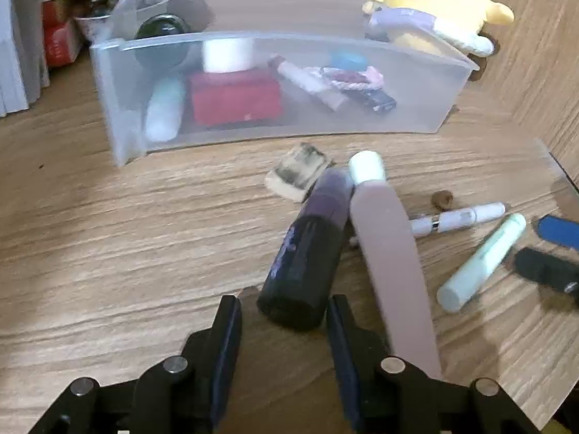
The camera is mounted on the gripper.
Relative to the pink tube, is the camera's pointing error a leftward one?

yes

Which of the image's two halves, right or left, should you print if you want the pink tube in the print?

right

